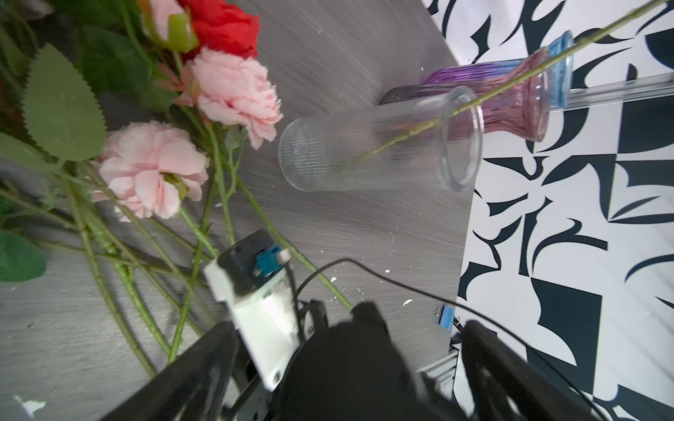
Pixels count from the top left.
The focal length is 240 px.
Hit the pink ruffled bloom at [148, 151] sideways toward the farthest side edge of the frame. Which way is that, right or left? Right.
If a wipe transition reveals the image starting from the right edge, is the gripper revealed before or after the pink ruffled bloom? Before.
